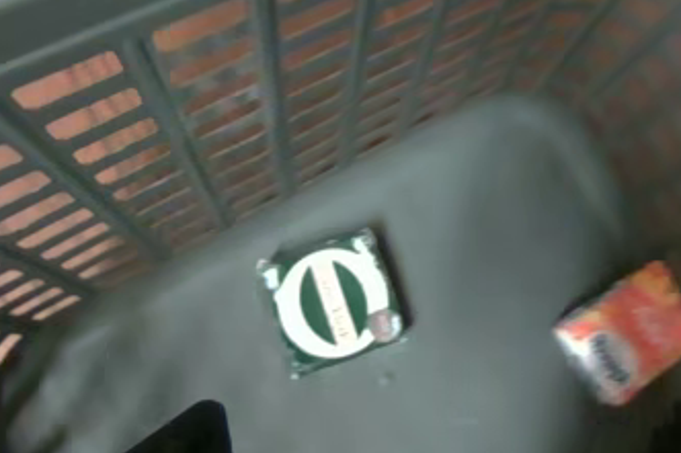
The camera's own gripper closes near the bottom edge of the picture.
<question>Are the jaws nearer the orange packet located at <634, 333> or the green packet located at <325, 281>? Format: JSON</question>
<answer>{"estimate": "green packet"}</answer>
